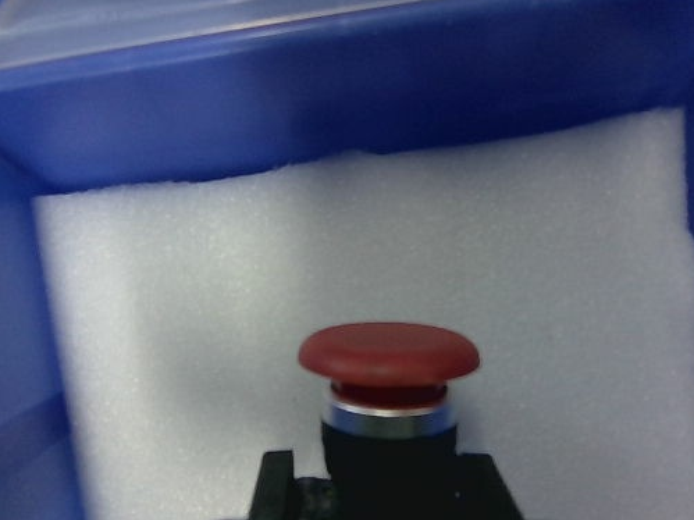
| shallower of pixel column 338, row 417 and pixel column 488, row 431 | pixel column 338, row 417 |
| pixel column 170, row 312 observed depth | 0.171 m |
| pixel column 302, row 159 vs pixel column 57, row 34 farther | pixel column 302, row 159 |
| distance between pixel column 488, row 431 and pixel column 57, row 34 | 0.141 m |
| camera range to pixel column 323, row 262 | 0.171 m |
